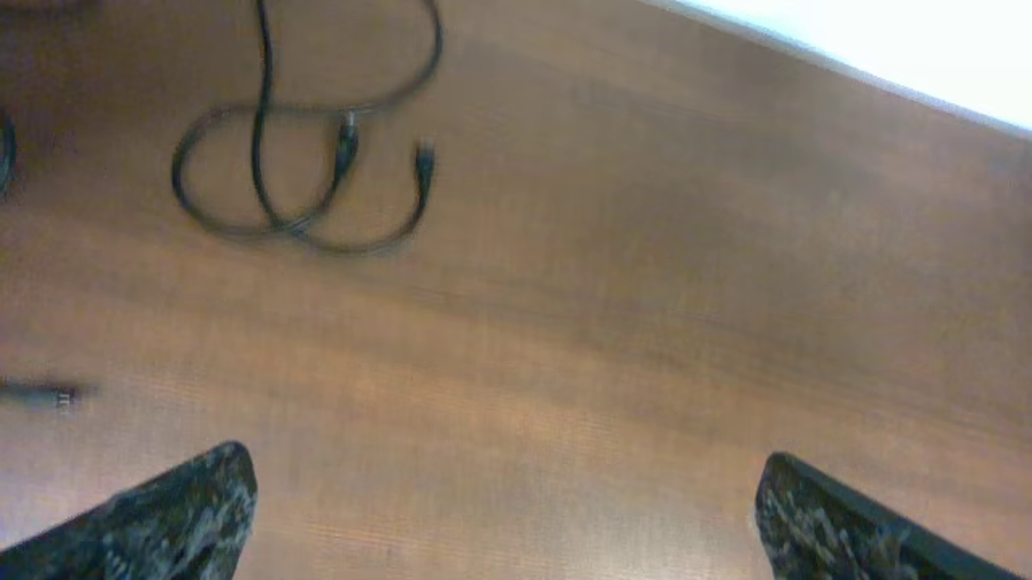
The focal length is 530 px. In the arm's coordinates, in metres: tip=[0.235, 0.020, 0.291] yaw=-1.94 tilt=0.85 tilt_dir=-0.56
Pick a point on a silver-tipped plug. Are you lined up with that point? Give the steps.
Silver-tipped plug: at (49, 395)
Where the gripper would land if lowered vertically: (421, 489)
Error right in the picture ≈ -0.240 m
Error up in the picture ≈ 0.052 m
Picture right, in the arm's axes = (cos(yaw), sin(yaw)) = (cos(-1.94), sin(-1.94)) = (-0.361, -0.933)
Picture up, in the arm's axes = (-sin(yaw), cos(yaw)) = (0.933, -0.361)
Move = error right · picture right + error up · picture up = -0.240 · (-0.361, -0.933) + 0.052 · (0.933, -0.361) = (0.135, 0.205) m
Target = tip + move = (0.235, 0.020) + (0.135, 0.205) = (0.370, 0.225) m
Distance to move = √(0.135² + 0.205²) = 0.245 m
Lined up (within 0.02 m)? 0.245 ≥ 0.02, so no
